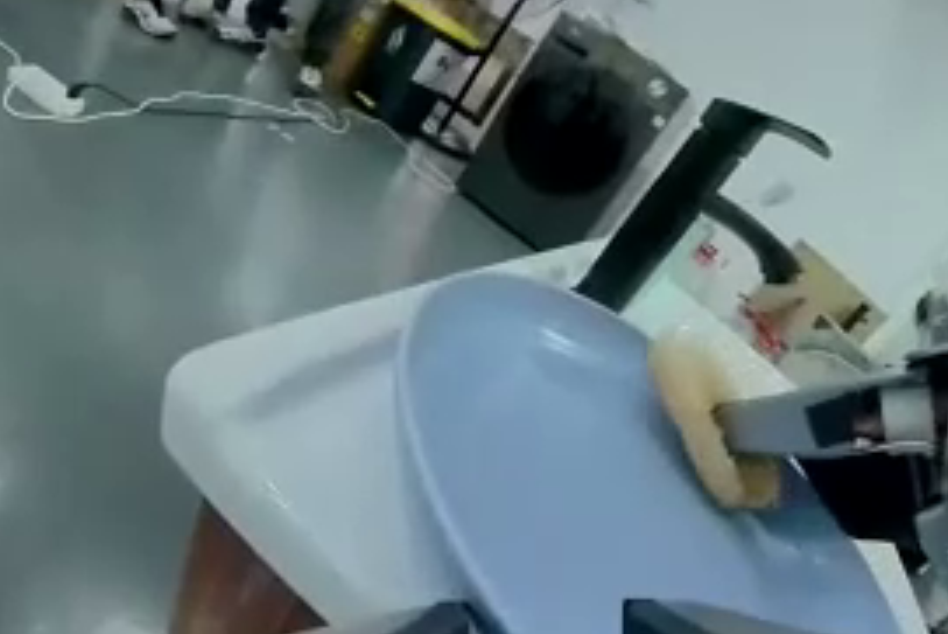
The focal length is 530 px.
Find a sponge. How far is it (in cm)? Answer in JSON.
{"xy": [694, 383], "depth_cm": 25.3}
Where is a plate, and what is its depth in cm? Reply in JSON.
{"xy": [571, 509], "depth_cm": 15.1}
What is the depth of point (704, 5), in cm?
219.6
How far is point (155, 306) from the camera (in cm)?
76.1
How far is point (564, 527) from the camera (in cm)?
14.6
